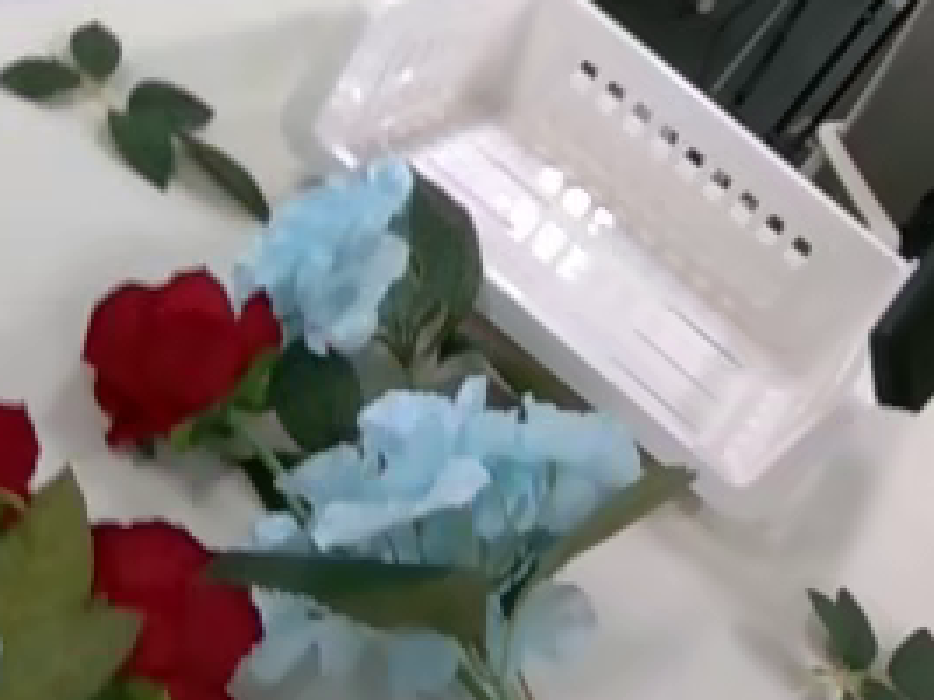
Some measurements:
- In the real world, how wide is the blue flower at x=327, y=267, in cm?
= 6.5
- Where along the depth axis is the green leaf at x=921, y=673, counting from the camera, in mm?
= 801
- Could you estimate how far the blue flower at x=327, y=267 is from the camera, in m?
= 0.632
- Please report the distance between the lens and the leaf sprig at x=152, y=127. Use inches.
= 29.5
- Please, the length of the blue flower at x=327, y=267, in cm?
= 9.8
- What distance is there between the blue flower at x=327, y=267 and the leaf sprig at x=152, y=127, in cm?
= 19.0
